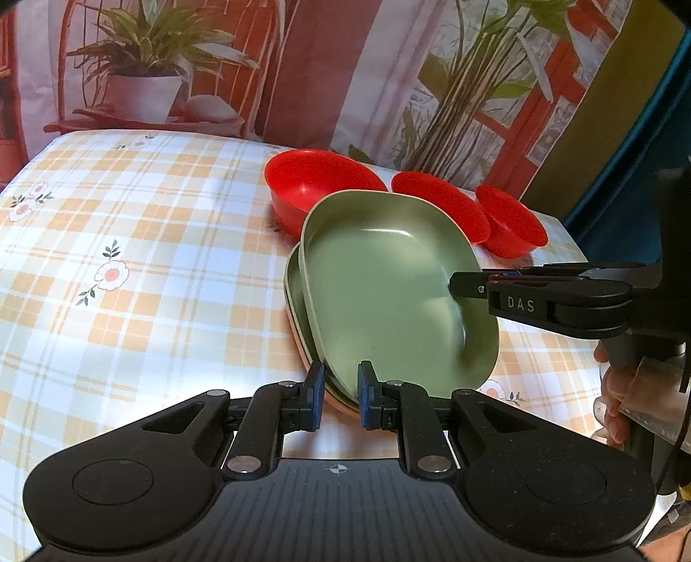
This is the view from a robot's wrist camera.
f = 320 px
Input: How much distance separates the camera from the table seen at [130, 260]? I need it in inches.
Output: The z-distance from the camera to the table seen at [130, 260] is 7.8 in.
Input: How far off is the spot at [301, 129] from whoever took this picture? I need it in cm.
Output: In this image, the depth of the spot at [301, 129] is roughly 44.5 cm.
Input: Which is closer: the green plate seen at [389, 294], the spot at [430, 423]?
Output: Between the green plate seen at [389, 294] and the spot at [430, 423], the one that comes first in depth is the spot at [430, 423].
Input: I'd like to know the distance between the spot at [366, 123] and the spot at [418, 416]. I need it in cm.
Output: The spot at [366, 123] and the spot at [418, 416] sit about 45.8 cm from each other.
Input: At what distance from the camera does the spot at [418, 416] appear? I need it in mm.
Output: In this image, the depth of the spot at [418, 416] is roughly 79 mm.
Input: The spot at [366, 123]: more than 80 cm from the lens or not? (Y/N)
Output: N
